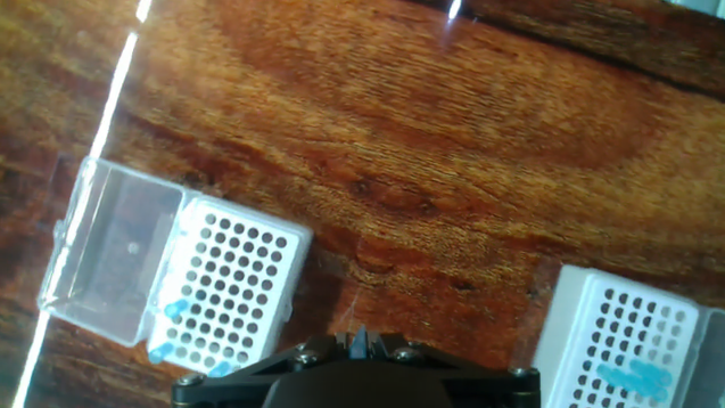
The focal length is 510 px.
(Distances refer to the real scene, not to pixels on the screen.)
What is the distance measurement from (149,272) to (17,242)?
11.3cm

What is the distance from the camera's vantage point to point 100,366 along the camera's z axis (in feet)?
1.397

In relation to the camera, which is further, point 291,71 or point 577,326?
point 291,71

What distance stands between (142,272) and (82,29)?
0.206 m

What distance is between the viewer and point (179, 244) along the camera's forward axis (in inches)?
14.51

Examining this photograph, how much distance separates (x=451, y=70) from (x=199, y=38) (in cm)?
20.8

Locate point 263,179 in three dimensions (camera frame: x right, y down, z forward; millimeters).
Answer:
(-82, -20, 424)

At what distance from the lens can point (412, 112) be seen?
0.421 metres

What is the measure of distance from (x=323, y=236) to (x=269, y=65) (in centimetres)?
14.8

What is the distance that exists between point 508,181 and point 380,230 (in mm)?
112

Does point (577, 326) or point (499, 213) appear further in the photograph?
point (499, 213)

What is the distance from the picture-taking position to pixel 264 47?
1.388 ft

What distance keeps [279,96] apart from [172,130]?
9.2 cm

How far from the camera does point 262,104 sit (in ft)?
1.391

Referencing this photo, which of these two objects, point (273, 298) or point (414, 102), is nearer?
point (273, 298)

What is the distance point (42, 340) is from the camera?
0.426 metres

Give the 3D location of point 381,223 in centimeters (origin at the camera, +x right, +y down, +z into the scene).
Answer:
(1.6, 1.6, 42.3)

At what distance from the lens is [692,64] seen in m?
0.419

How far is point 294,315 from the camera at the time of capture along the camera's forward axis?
424 millimetres

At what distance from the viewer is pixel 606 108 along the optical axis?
0.420 meters

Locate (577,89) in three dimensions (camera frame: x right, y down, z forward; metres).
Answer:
(0.176, -0.093, 0.420)
